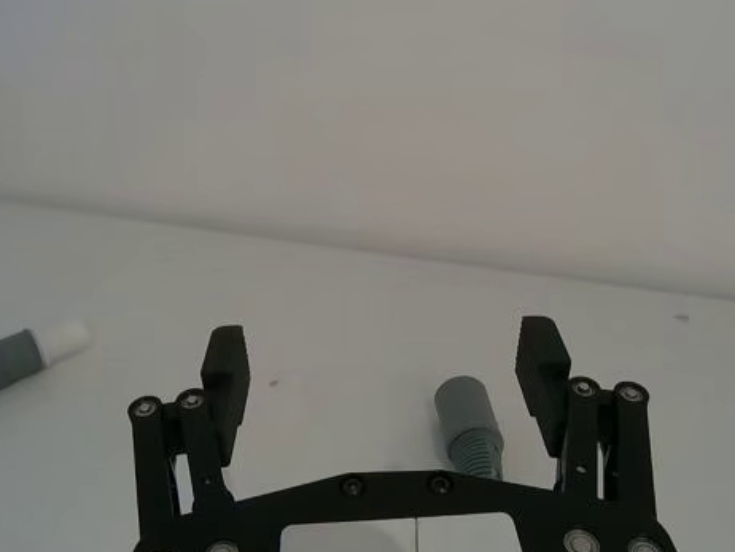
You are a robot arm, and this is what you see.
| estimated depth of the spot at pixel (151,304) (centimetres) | 42.9 |
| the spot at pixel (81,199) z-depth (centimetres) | 54.7 |
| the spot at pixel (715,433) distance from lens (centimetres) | 32.4 |
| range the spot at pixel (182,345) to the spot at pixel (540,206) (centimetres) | 25.4 |
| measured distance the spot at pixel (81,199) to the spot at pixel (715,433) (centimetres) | 50.9 |
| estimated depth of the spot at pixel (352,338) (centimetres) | 40.4 |
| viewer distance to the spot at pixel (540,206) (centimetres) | 42.7 |
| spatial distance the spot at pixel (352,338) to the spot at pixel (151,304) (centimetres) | 14.2 |
